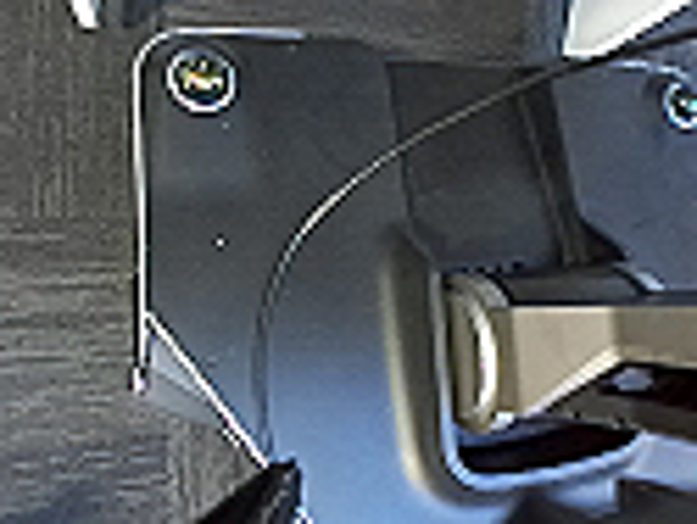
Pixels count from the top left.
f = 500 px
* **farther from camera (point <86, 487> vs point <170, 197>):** point <86, 487>
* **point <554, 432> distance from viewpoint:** 19.0 inches
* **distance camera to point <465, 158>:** 20.9 inches
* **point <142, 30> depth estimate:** 26.9 inches
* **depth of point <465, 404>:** 15.1 inches
